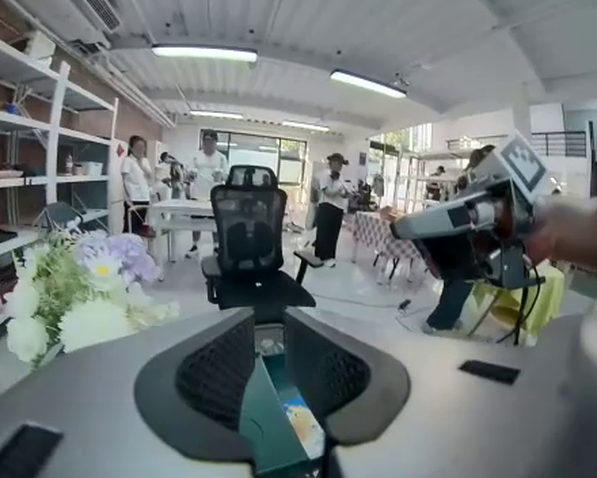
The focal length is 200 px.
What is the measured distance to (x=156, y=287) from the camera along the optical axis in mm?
1712

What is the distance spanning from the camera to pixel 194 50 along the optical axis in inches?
56.86

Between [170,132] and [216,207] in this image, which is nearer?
[216,207]

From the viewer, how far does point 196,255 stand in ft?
8.385

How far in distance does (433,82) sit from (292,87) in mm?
2422

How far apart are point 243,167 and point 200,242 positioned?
7.213 ft

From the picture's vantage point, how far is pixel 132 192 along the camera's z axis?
188.3 cm

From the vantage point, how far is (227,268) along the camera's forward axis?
4.027ft

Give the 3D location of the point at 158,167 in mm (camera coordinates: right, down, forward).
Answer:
(-3284, -1605, 3905)

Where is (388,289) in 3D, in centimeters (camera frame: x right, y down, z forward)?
(105.9, 61.1, 235.4)

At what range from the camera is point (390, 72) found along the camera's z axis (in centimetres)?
234.3

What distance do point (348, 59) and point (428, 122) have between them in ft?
9.032

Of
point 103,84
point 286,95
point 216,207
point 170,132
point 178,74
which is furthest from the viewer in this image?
point 170,132

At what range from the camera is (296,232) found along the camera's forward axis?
4.573 metres

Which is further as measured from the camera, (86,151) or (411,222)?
(86,151)

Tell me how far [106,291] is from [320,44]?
9.887 ft

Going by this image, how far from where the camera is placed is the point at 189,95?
3.147 m

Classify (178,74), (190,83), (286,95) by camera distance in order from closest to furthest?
(178,74)
(190,83)
(286,95)

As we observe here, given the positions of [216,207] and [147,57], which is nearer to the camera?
[216,207]

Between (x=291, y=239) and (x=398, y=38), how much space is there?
3572 millimetres

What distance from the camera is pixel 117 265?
16.4cm

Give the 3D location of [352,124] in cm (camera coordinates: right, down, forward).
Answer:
(134.0, -267.3, 434.0)

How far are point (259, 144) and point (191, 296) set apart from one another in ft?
12.639
